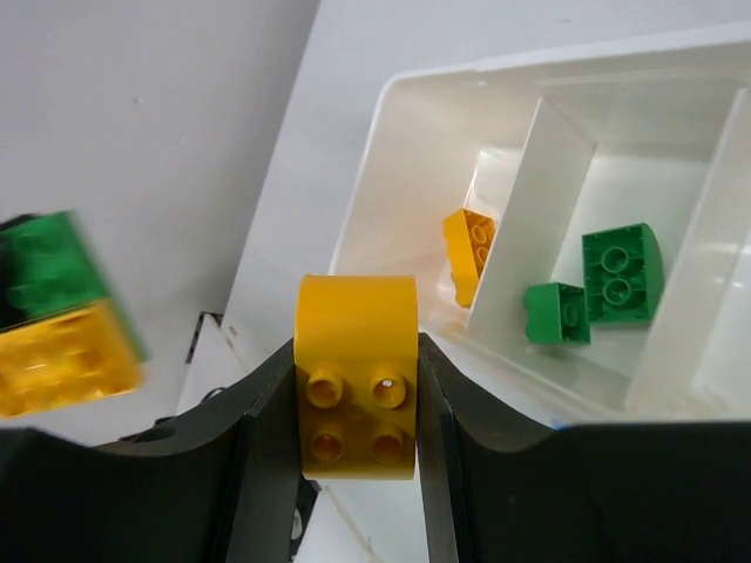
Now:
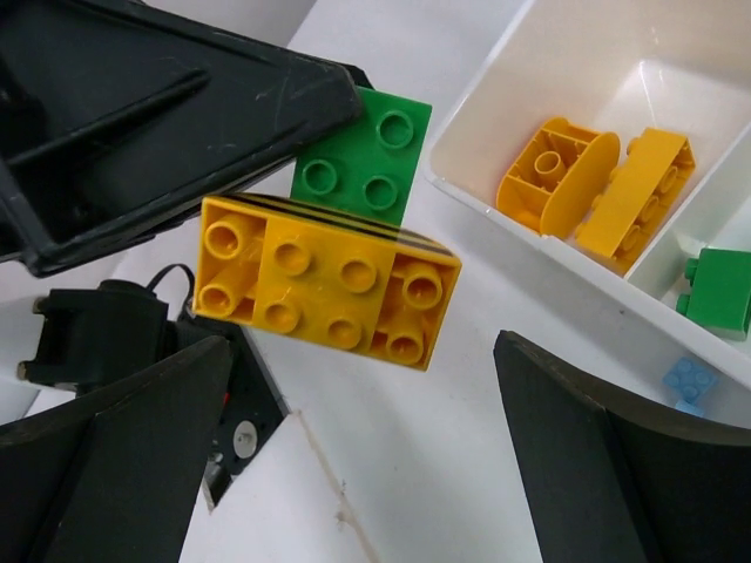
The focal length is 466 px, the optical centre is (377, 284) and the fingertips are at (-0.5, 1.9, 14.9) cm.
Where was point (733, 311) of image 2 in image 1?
[554, 328]
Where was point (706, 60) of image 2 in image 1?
[516, 137]
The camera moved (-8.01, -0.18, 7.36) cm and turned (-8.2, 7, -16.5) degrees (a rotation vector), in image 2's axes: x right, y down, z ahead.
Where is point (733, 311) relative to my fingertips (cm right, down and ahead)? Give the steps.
Same point in image 1: (554, 328)
Lens distortion: small
Without the rotation = (554, 328) rotated by (8.2, -7, 16.5) degrees = (481, 300)
Disparity in x = 481 − 733 = -252 px
Pixels from centre = 481 − 377 = 104 px
Depth = (focal length × move right − pixels from centre × move ahead) ÷ disparity = (466 × (-8.01) − 104 × 7.36) ÷ (-252) = (-3732.66 − 765.44) ÷ (-252) = -4498.1 ÷ (-252) = 17.8 cm
Right of the camera ≈ 13.8 cm
Down from the camera ≈ 1.0 cm
Offset = (right, down, depth) − fingertips = (13.8, 1.0, 17.8) − (-0.5, 1.9, 14.9) = (14.3, -0.9, 2.9) cm
Would closing now pinch that exact spot? no
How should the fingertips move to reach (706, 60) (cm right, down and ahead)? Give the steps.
Same point in image 1: (516, 137)
Lens distortion: small
Without the rotation = (516, 137) rotated by (8.2, -7, 16.5) degrees = (508, 106)
Disparity in x = 508 − 706 = -198 px
Pixels from centre = 508 − 377 = 131 px
Depth = (focal length × move right − pixels from centre × move ahead) ÷ disparity = (466 × (-8.01) − 131 × 7.36) ÷ (-198) = (-3732.66 − 964.16) ÷ (-198) = -4696.82 ÷ (-198) = 23.7 cm
Right of the camera ≈ 17.0 cm
Down from the camera ≈ -11.6 cm
Offset = (right, down, depth) − fingertips = (17.0, -11.6, 23.7) − (-0.5, 1.9, 14.9) = (17.5, -13.5, 8.8) cm
Would closing now pinch that exact spot? no
